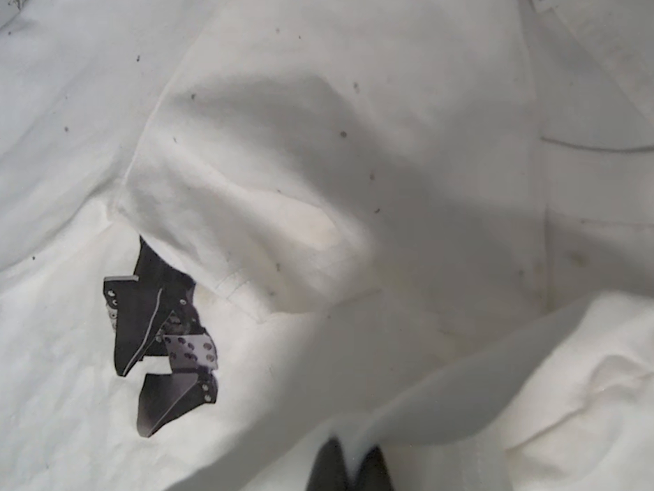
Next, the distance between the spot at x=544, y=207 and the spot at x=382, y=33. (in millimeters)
83 millimetres
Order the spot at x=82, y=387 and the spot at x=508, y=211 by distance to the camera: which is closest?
The spot at x=508, y=211
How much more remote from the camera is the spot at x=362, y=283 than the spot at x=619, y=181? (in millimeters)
41 millimetres
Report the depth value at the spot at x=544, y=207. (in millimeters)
158 millimetres
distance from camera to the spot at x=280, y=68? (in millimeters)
186 millimetres
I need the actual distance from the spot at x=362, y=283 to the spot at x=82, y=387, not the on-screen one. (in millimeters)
172 millimetres
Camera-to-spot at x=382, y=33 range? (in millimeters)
168 millimetres
